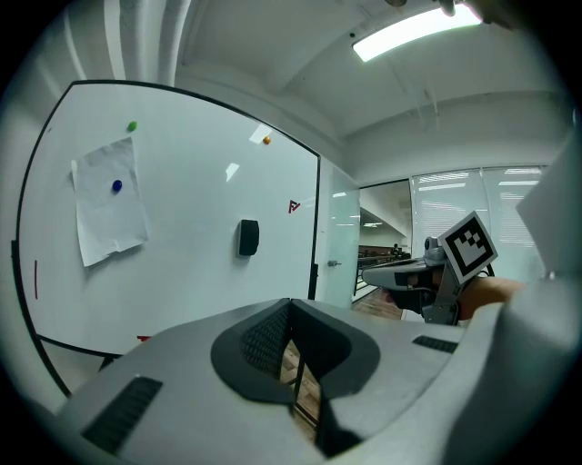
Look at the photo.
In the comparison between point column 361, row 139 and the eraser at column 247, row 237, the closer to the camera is the eraser at column 247, row 237.
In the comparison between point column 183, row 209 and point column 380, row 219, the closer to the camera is point column 183, row 209.
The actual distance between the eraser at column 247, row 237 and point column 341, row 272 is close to 2.00 meters.
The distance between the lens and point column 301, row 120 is 1.79 meters.
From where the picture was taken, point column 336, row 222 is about 2.01 meters away.
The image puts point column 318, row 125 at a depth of 2.01 meters.
